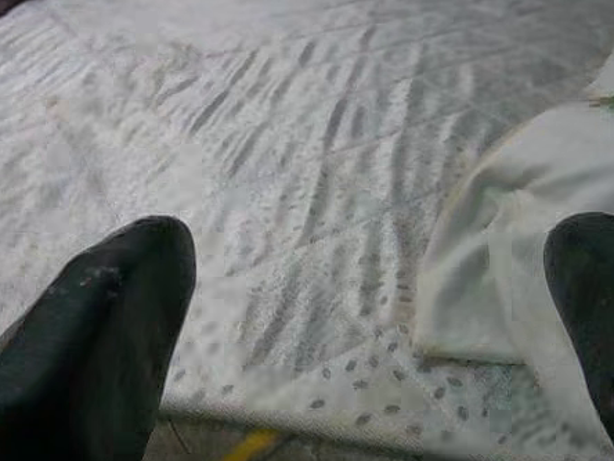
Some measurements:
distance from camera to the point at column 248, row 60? 0.719 metres
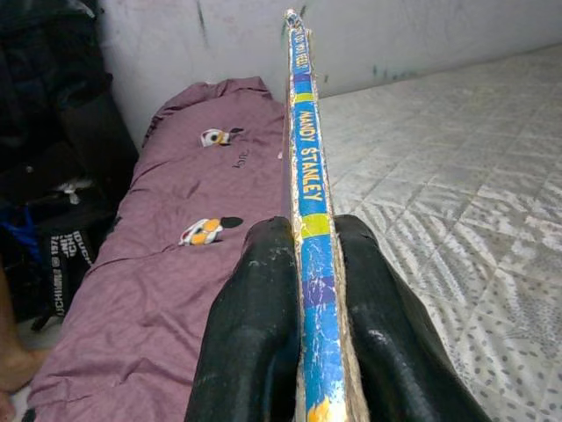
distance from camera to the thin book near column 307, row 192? 0.090 metres
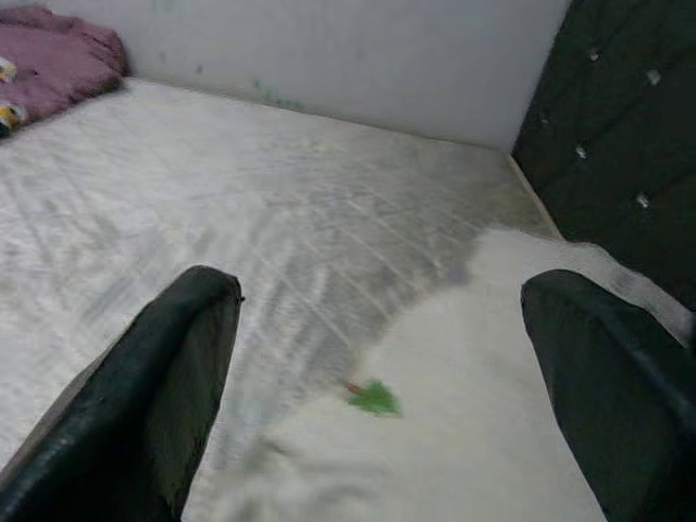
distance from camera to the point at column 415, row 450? 0.336 metres
